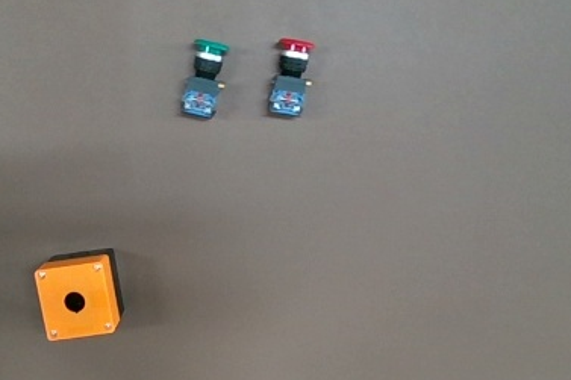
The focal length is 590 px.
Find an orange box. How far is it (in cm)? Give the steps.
Position in the image: (81, 297)
Edges: (40, 302), (118, 288)
Span in the image = √((118 − 40)² + (302 − 288)²) = 79 px
Actual span ≈ 8.0 cm
Distance = focal length × actual span / span in the image = 590 × 8.0 / 79 = 59.7 cm
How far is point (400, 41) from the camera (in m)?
0.627
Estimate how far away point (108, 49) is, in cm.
62.6
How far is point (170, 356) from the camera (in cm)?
68.5
